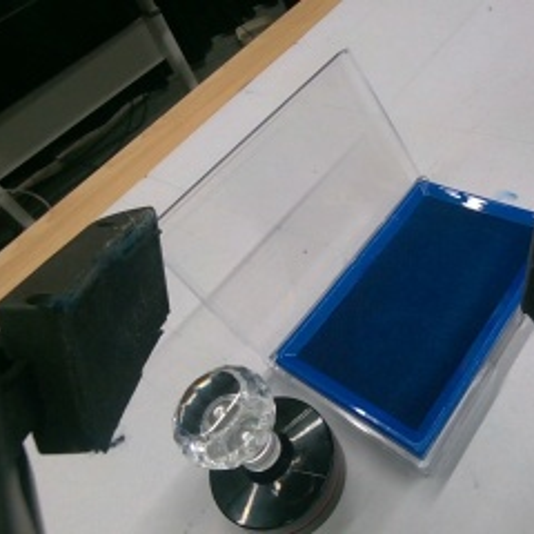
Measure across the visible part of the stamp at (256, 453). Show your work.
True size ≈ 4.9 cm
Endpoints: (213, 482), (317, 414)
Apparent size = √((317 - 213)² + (482 - 414)²) = 124 px
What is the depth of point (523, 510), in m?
0.175
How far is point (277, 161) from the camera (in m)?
0.227
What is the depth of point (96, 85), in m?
1.587
